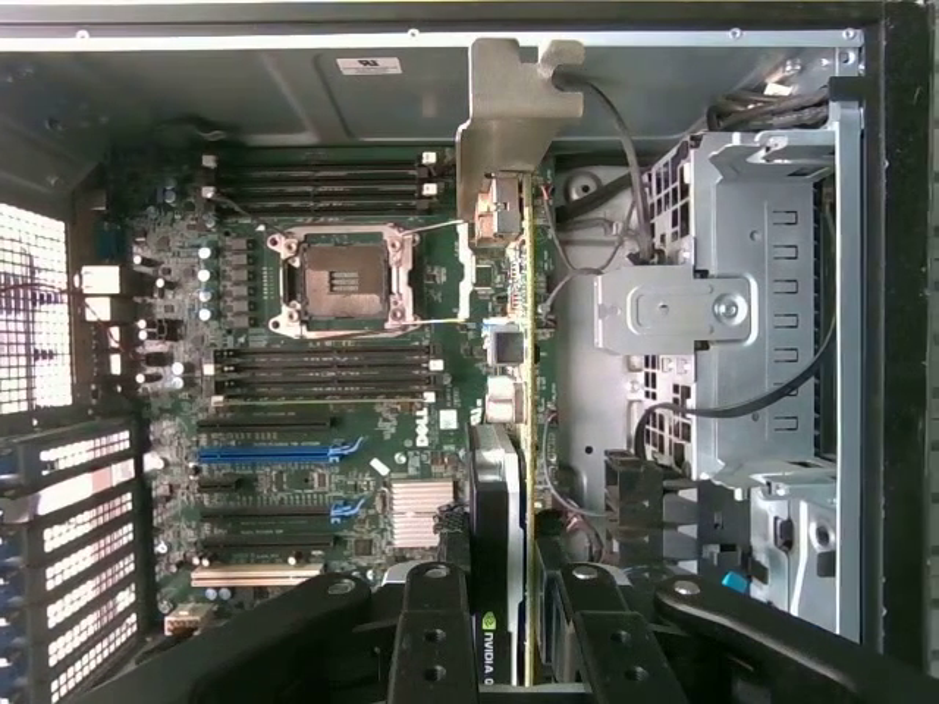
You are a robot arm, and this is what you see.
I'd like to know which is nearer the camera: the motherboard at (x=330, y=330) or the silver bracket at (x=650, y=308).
The silver bracket.
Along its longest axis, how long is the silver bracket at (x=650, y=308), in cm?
Around 8.7cm.
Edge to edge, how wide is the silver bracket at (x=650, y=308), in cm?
Around 4.8cm.
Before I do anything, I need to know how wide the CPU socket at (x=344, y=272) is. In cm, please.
Around 8.7cm.
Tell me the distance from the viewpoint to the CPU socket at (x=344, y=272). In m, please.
Around 0.390m.
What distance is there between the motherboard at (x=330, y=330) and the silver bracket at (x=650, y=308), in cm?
Around 20.7cm.
